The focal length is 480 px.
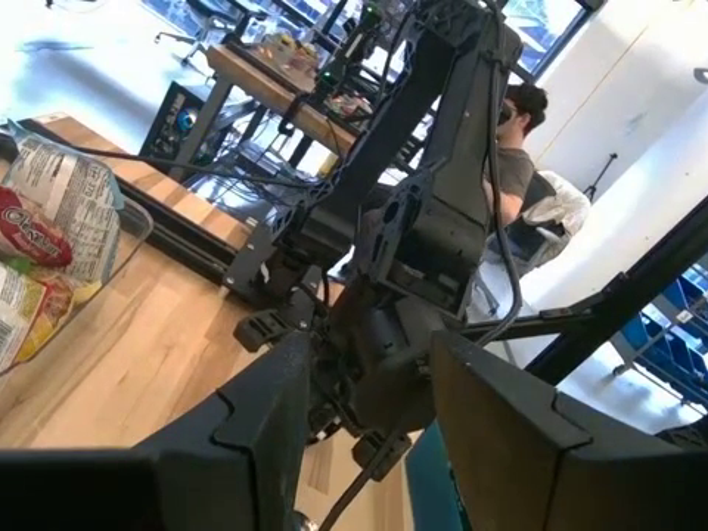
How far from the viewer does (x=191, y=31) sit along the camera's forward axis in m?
4.467

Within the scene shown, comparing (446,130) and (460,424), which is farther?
(446,130)

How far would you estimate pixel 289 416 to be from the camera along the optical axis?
0.078 metres

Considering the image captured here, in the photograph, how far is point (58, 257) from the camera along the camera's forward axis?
386 mm

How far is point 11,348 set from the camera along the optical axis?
300 millimetres

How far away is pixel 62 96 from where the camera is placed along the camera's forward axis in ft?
8.646

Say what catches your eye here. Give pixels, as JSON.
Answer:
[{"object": "person", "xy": [512, 132]}]

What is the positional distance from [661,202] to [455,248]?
395.1cm

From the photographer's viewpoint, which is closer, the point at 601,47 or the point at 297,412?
the point at 297,412

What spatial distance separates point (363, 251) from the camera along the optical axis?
35.8 cm

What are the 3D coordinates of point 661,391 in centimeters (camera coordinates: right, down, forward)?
(293.1, 120.5, 464.0)

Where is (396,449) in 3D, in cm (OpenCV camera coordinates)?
(3.3, 14.4, 37.5)

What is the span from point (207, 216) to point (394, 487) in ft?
1.506

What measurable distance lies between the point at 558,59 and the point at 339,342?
4.244 meters

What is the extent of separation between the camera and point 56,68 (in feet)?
9.371

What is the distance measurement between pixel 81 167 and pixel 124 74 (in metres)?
3.597

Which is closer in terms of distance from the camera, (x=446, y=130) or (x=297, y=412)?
(x=297, y=412)

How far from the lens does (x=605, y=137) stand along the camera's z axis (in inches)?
157.94
